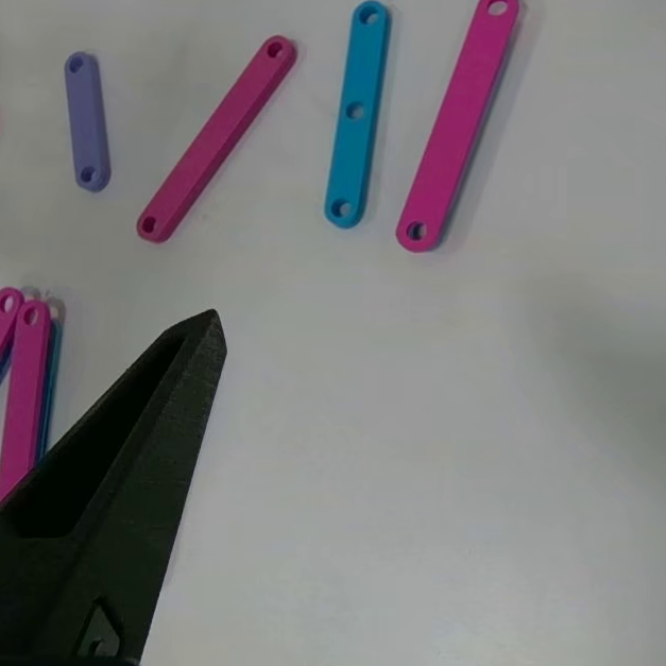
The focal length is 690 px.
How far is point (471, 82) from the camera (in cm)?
31.8
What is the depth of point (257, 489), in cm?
32.6
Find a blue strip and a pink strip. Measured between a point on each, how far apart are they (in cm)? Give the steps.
Blue strip: at (368, 49), depth ≈ 34.2 cm
Pink strip: at (258, 81), depth ≈ 35.7 cm
Difference in the image plane ≈ 5.9 cm
Depth difference = 35.7 - 34.2 = 1.5 cm
Straight-line distance = sqrt(difference in the image plane^2 + depth difference^2) = sqrt(5.9^2 + 1.5^2) = 6.1 cm
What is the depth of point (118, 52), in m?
0.400
